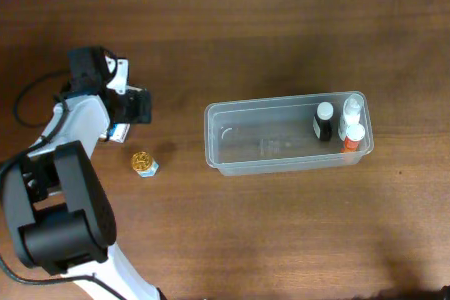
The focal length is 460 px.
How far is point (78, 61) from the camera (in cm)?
74.2
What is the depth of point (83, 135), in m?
0.589
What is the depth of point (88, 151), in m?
0.592
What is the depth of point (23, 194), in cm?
48.8
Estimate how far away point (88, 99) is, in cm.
65.5
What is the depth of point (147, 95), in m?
0.907
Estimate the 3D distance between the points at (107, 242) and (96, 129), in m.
0.198
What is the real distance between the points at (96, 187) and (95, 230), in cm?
5.3
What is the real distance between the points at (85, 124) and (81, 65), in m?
0.176
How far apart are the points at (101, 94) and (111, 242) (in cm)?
26.4
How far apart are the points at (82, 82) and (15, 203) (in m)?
0.301
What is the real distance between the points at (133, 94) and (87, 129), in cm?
27.4
